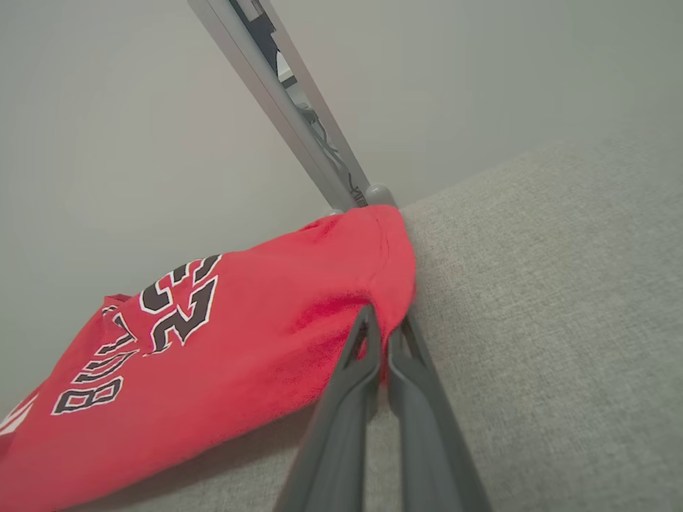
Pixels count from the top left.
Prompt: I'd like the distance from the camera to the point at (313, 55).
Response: about 41.7 cm

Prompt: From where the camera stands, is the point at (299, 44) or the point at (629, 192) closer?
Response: the point at (629, 192)

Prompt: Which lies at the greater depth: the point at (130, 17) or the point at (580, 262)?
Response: the point at (130, 17)

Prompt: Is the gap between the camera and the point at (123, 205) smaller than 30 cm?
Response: no

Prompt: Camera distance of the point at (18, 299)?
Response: about 62.1 cm

